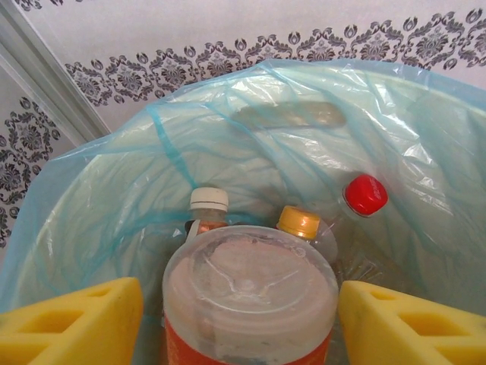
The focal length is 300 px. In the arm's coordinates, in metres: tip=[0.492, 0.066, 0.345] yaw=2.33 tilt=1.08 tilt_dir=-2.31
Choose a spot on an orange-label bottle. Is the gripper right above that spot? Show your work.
Orange-label bottle: pixel (250, 274)
Going straight down, the gripper lands at: (240, 294)
Gap right in the image ≈ 0.004 m
Gap up in the image ≈ 0.004 m
Image right, in the arm's axes = (cos(yaw), sin(yaw)) = (cos(2.33), sin(2.33)) = (-0.688, 0.725)
Image up, in the arm's axes = (-sin(yaw), cos(yaw)) = (-0.725, -0.688)
Move = gap right × image right + gap up × image up = 0.004 × (-0.688, 0.725) + 0.004 × (-0.725, -0.688) = (-0.006, 0.000) m
New position = tip + move = (0.492, 0.066) + (-0.006, 0.000) = (0.486, 0.066) m
Distance to move = √((-0.006)² + 0.000²) = 0.006 m
Lined up (within 0.02 m)? 0.006 < 0.02, so yes
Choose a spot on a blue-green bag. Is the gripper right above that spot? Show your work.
Blue-green bag: pixel (115, 190)
Going straight down, the gripper lands at: (240, 294)
Gap right in the image ≈ -0.088 m
Gap up in the image ≈ 0.082 m
Image right, in the arm's axes = (cos(yaw), sin(yaw)) = (cos(2.33), sin(2.33)) = (-0.688, 0.725)
Image up, in the arm's axes = (-sin(yaw), cos(yaw)) = (-0.725, -0.688)
Move = gap right × image right + gap up × image up = -0.088 × (-0.688, 0.725) + 0.082 × (-0.725, -0.688) = (0.001, -0.120) m
New position = tip + move = (0.492, 0.066) + (0.001, -0.120) = (0.493, -0.054) m
Distance to move = √(0.001² + (-0.120)²) = 0.120 m
Lined up (within 0.02 m)? 0.120 ≥ 0.02, so no
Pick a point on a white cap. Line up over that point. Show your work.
White cap: pixel (209, 199)
Going straight down, the gripper lands at: (240, 294)
Gap right in the image ≈ -0.038 m
Gap up in the image ≈ 0.104 m
Image right, in the arm's axes = (cos(yaw), sin(yaw)) = (cos(2.33), sin(2.33)) = (-0.688, 0.725)
Image up, in the arm's axes = (-sin(yaw), cos(yaw)) = (-0.725, -0.688)
Move = gap right × image right + gap up × image up = -0.038 × (-0.688, 0.725) + 0.104 × (-0.725, -0.688) = (-0.049, -0.099) m
New position = tip + move = (0.492, 0.066) + (-0.049, -0.099) = (0.443, -0.033) m
Distance to move = √((-0.049)² + (-0.099)²) = 0.110 m
Lined up before the move (within 0.02 m)? 0.110 ≥ 0.02, so no
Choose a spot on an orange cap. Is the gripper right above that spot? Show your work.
Orange cap: pixel (299, 223)
Going straight down, the gripper lands at: (240, 294)
Gap right in the image ≈ 0.031 m
Gap up in the image ≈ 0.082 m
Image right, in the arm's axes = (cos(yaw), sin(yaw)) = (cos(2.33), sin(2.33)) = (-0.688, 0.725)
Image up, in the arm's axes = (-sin(yaw), cos(yaw)) = (-0.725, -0.688)
Move = gap right × image right + gap up × image up = 0.031 × (-0.688, 0.725) + 0.082 × (-0.725, -0.688) = (-0.081, -0.034) m
New position = tip + move = (0.492, 0.066) + (-0.081, -0.034) = (0.411, 0.032) m
Distance to move = √((-0.081)² + (-0.034)²) = 0.088 m
Lined up (within 0.02 m)? 0.088 ≥ 0.02, so no
